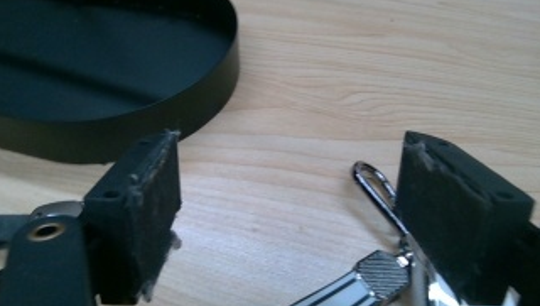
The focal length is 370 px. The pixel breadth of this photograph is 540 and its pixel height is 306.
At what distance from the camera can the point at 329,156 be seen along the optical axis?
0.19 metres

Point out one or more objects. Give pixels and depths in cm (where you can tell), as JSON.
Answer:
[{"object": "clip ring", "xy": [375, 266]}, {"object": "black oval tray", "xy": [112, 132], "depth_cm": 16.6}]

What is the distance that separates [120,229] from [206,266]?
0.09 m

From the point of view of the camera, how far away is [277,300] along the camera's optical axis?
13.9 cm

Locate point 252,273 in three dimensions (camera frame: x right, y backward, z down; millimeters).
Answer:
(-7, -146, 47)

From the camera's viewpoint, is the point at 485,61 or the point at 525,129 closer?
the point at 525,129

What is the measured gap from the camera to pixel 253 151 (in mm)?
187

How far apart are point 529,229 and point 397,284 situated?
77mm

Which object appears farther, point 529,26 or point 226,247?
point 529,26

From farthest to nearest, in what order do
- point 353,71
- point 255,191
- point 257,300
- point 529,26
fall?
point 529,26 > point 353,71 > point 255,191 > point 257,300

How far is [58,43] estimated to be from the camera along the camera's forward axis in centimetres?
24.4

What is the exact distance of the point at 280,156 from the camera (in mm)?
185

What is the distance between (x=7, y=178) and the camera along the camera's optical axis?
17.3cm

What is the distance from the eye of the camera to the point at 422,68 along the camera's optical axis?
0.776 feet

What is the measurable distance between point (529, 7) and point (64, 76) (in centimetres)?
34.6

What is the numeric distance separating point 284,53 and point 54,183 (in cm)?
15.7

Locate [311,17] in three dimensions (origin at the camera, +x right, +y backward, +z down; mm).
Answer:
(31, -276, -102)

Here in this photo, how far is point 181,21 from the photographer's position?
10.43 inches
